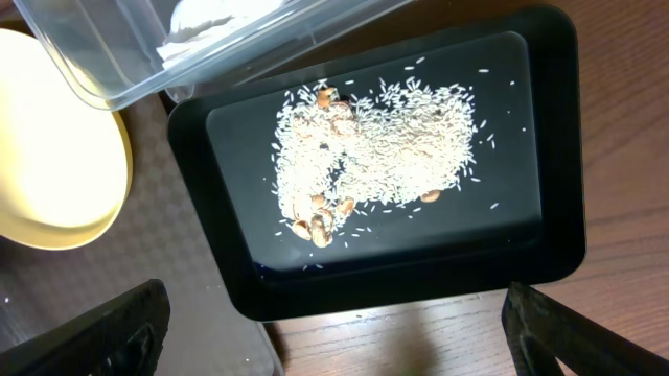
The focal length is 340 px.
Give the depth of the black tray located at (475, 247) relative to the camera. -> 28.5 centimeters
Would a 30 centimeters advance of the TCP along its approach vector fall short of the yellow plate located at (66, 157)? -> No
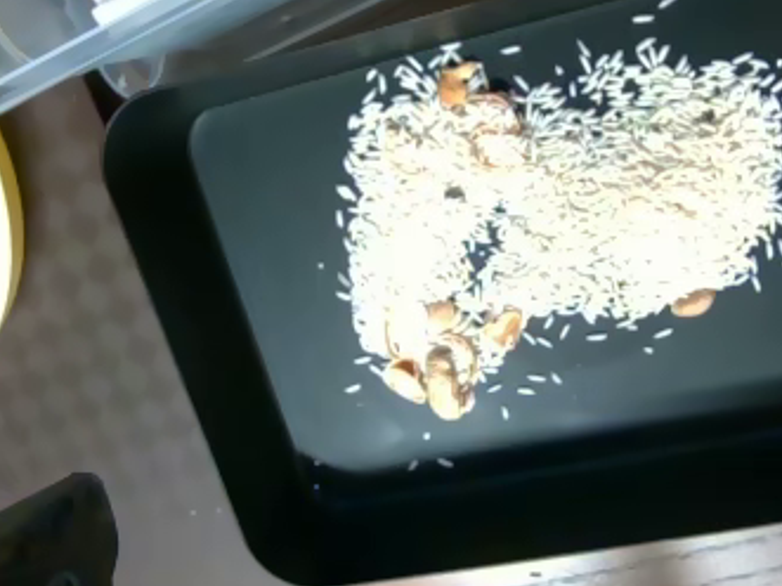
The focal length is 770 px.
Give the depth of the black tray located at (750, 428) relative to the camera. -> 29.1 centimeters
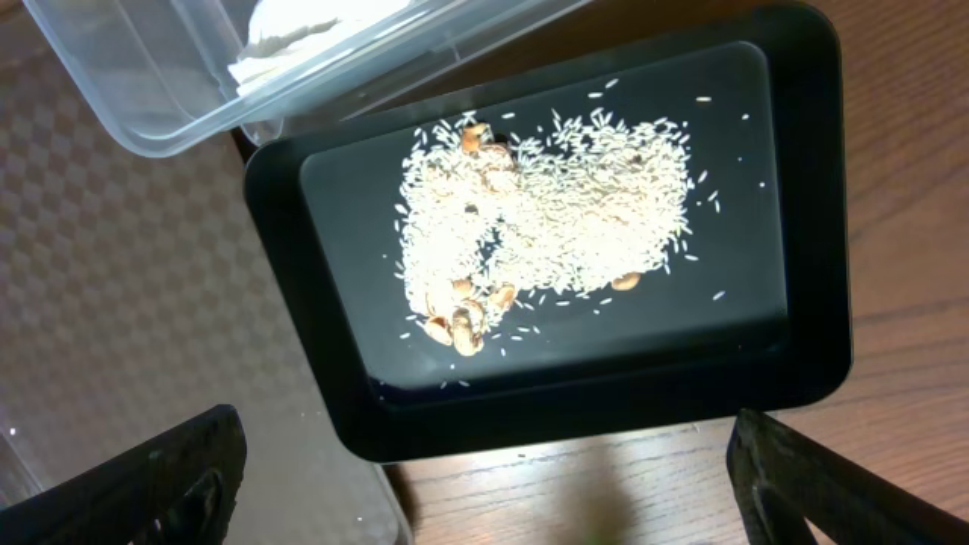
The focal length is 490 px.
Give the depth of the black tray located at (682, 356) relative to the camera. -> 28.5 centimeters
